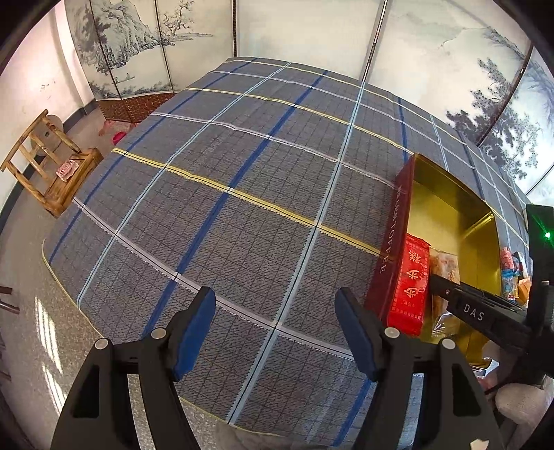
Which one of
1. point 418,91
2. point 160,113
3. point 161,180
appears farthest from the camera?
point 418,91

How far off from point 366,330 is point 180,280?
6.59 inches

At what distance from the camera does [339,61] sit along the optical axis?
0.52 m

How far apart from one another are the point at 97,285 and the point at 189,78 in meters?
1.09

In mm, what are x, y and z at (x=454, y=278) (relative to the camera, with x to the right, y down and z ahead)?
(202, 49, 174)

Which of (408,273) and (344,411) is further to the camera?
(408,273)

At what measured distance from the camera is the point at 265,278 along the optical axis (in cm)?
19.1

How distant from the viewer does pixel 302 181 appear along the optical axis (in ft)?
0.80

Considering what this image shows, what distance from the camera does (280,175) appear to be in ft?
0.81

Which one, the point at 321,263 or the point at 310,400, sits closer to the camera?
the point at 310,400

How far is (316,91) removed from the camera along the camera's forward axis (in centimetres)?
36.3

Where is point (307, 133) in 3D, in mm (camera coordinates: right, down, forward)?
(48, -152, 289)

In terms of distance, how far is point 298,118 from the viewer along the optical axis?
307 millimetres

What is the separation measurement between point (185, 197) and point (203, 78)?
37.3cm

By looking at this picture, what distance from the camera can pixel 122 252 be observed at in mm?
191

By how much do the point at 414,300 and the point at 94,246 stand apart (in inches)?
14.24

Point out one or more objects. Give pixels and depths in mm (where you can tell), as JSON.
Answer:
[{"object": "speckled floor", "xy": [31, 312]}, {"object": "wooden chair", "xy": [52, 170]}, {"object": "folding screen", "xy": [145, 52]}, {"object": "grey plaid cloth", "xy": [242, 194], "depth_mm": 231}]

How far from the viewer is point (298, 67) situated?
0.43 meters
